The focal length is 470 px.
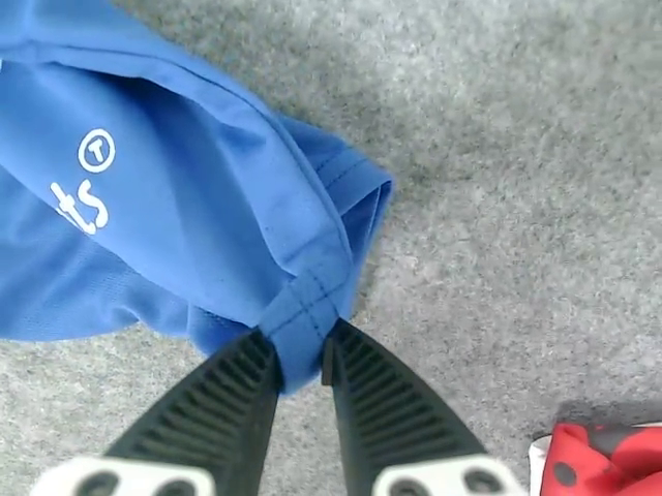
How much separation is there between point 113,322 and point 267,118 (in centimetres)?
10.9

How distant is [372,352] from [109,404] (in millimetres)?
169

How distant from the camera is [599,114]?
17.4 centimetres

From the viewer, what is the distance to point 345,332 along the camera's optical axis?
0.411 ft

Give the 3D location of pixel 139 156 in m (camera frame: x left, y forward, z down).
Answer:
(0.063, 0.146, -0.029)

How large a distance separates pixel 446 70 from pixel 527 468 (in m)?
0.203

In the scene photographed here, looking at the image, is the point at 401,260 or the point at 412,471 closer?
the point at 412,471

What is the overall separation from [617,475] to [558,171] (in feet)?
0.463

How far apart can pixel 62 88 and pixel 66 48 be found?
0.52 inches

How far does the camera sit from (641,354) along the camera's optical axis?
21.4 cm

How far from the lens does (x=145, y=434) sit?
0.083 m

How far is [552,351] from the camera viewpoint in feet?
0.701

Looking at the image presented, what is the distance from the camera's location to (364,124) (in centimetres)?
17.5

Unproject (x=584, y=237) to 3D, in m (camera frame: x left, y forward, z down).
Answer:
(-0.100, 0.193, -0.005)

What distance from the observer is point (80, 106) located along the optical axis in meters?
0.145

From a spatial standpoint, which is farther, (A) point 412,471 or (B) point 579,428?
(B) point 579,428

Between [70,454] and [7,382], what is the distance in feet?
0.160

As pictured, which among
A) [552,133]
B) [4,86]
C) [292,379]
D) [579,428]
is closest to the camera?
[292,379]

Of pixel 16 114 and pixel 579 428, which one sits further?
pixel 579 428

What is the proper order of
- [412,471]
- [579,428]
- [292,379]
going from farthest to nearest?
[579,428] → [292,379] → [412,471]

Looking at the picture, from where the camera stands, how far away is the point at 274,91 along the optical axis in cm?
17.0

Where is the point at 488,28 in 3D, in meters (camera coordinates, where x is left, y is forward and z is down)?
(-0.051, 0.162, -0.076)

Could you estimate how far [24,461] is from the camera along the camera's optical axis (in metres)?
0.239
